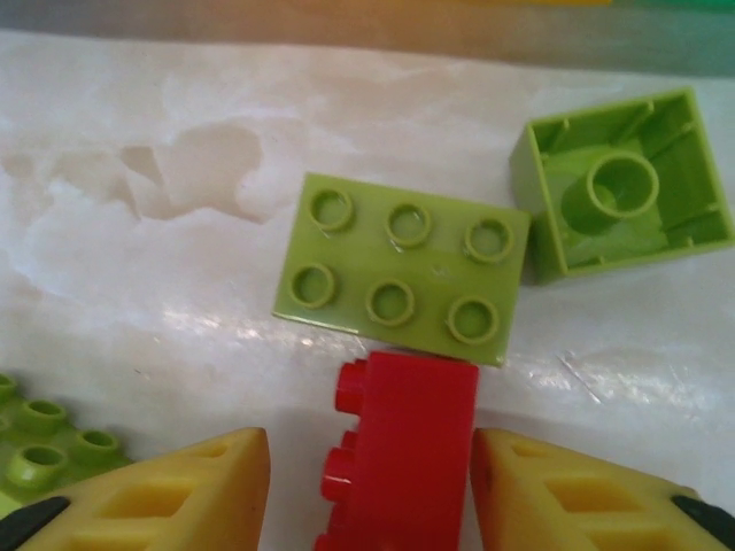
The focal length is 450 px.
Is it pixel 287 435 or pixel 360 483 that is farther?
pixel 287 435

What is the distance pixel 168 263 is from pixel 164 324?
1.6 cm

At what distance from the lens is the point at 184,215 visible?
0.119 m

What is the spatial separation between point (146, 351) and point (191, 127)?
6.1cm

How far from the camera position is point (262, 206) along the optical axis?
0.117m

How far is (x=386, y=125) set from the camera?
0.379ft

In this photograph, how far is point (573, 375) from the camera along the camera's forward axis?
10.3 centimetres

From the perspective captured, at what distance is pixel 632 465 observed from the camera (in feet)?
0.326

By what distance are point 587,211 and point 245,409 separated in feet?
0.294

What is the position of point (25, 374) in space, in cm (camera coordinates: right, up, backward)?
(-9.1, -2.5, -11.8)

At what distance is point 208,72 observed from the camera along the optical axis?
0.123m

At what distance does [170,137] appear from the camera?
12.2 cm

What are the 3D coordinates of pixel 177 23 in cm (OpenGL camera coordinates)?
(-5.4, 7.3, -12.6)

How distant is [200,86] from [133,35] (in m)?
0.027

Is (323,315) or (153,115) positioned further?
(153,115)

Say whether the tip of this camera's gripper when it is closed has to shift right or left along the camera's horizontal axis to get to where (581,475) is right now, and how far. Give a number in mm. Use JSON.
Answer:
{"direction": "right", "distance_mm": 33}

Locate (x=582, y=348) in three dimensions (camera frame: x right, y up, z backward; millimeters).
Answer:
(50, -16, -104)

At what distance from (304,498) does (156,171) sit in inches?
3.65

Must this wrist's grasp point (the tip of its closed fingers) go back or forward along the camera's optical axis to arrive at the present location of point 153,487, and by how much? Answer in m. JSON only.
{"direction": "back", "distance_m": 0.023}

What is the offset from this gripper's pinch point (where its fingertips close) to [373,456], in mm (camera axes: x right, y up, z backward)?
(0, 3, 11)

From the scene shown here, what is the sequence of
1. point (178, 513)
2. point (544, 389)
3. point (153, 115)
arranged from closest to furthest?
1. point (178, 513)
2. point (544, 389)
3. point (153, 115)

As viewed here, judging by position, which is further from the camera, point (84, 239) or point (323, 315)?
point (84, 239)

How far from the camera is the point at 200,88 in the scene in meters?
0.123

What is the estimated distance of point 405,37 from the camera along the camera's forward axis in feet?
0.387

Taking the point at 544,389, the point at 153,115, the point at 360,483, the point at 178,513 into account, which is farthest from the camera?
the point at 153,115

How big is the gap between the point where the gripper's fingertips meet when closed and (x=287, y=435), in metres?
0.025

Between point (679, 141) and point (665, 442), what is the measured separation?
0.064 m
